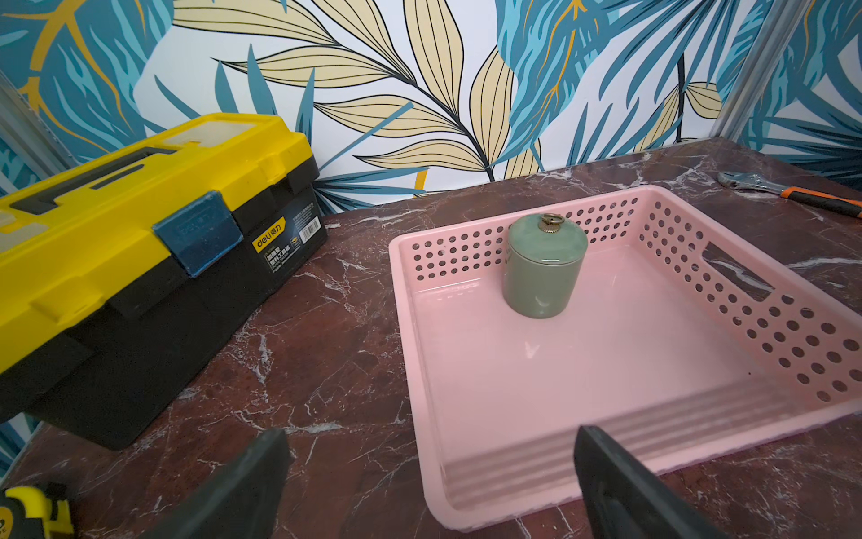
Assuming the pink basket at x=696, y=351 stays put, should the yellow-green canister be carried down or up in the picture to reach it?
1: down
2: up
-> 1
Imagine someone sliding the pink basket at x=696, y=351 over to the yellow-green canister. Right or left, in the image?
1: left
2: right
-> 1
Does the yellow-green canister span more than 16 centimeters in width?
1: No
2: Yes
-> 1
